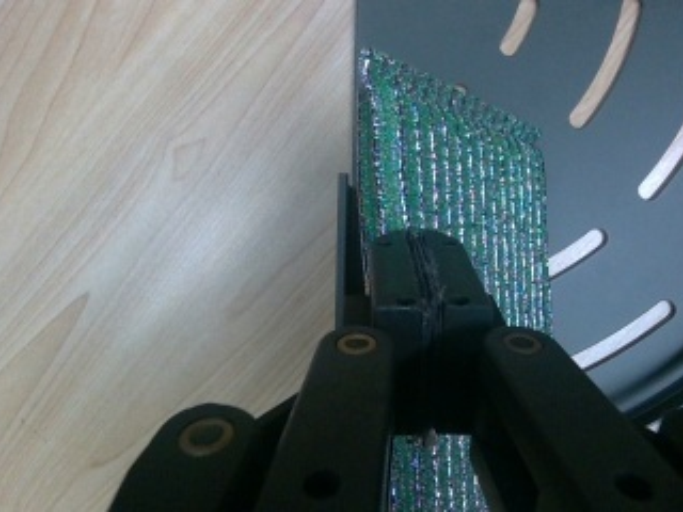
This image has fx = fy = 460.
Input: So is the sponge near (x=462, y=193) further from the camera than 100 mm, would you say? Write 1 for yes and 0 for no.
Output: 1
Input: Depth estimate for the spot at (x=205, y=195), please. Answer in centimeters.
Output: 19.9 cm.
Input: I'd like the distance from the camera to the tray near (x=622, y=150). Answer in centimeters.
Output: Estimated at 17.9 cm.
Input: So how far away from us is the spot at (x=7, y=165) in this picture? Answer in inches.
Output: I'd estimate 8.2 in.
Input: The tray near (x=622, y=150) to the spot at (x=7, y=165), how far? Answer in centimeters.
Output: It's about 26.0 cm.
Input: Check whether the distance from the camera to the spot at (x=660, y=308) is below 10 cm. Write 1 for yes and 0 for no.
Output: 0
